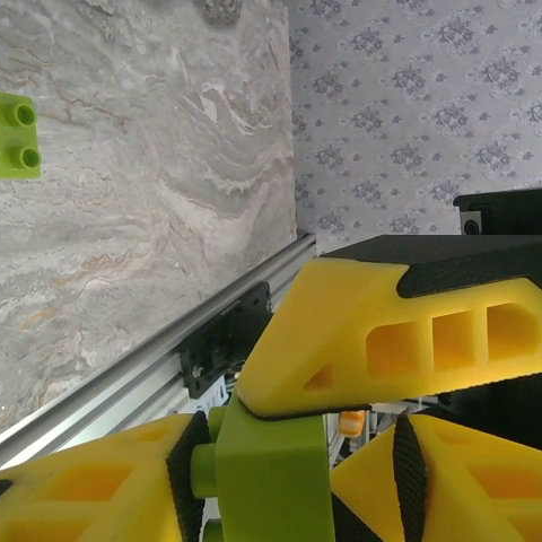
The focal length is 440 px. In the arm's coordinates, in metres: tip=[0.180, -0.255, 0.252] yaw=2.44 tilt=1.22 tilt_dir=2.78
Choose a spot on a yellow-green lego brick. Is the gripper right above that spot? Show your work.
Yellow-green lego brick: at (269, 480)
Where the gripper would land: left of the picture
Offset right in the picture ≈ -0.024 m, ignoring height (the point only appears right of the landing spot because of the viewpoint)
Offset up in the picture ≈ 0.005 m
Picture right, in the arm's axes = (cos(yaw), sin(yaw)) = (cos(2.44), sin(2.44)) = (-0.764, 0.645)
Picture up, in the arm's axes = (-sin(yaw), cos(yaw)) = (-0.645, -0.764)
Move = offset right × picture right + offset up × picture up = -0.024 × (-0.764, 0.645) + 0.005 × (-0.645, -0.764) = (0.015, -0.019) m
Goal = tip + move = (0.180, -0.255) + (0.015, -0.019) = (0.195, -0.274) m
Length of the move = √(0.015² + (-0.019)²) = 0.024 m
Lined up (within 0.02 m)? 0.024 ≥ 0.02, so no
